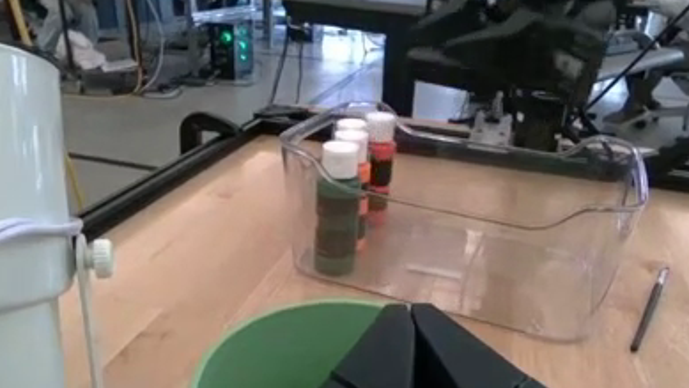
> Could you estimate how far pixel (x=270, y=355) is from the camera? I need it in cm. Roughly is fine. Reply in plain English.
Approximately 19 centimetres.
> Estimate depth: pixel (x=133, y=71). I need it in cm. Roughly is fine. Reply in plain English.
448 centimetres.
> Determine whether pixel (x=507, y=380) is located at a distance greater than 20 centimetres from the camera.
No
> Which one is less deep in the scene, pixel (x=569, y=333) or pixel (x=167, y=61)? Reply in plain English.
Pixel (x=569, y=333), it seems.
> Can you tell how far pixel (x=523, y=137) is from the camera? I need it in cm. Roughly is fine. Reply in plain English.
About 71 centimetres.
